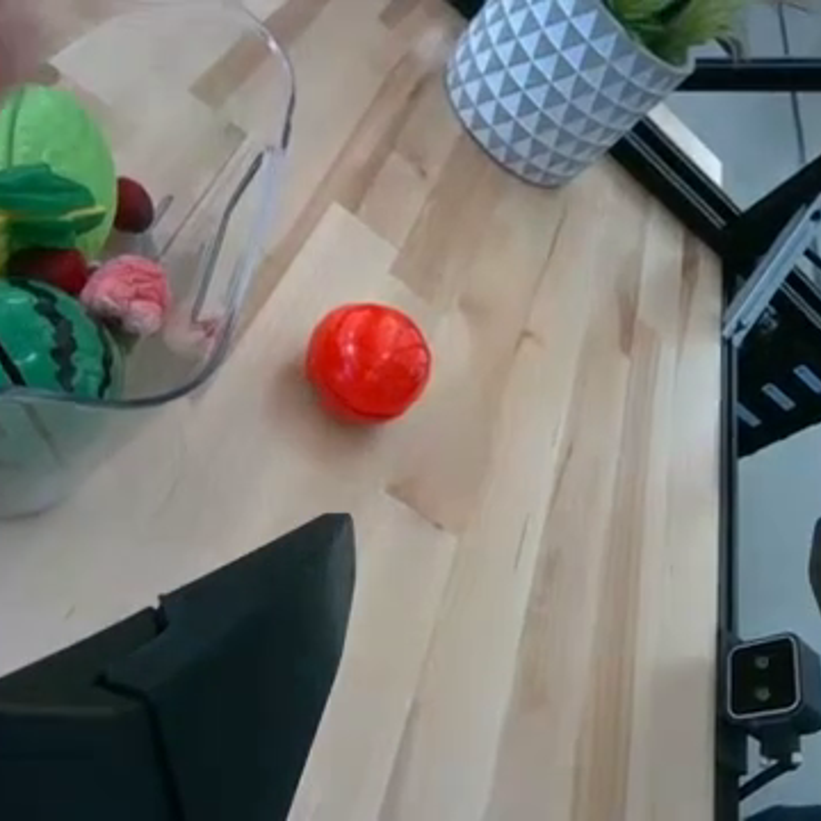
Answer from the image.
The green fruit at [35, 128] stays where it is. Does the red ball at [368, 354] need to be moved left or right to reach it?
Left.
If the red ball were slid to the green fruit at [35, 128], which way would it move in the image, down or up?
Up.
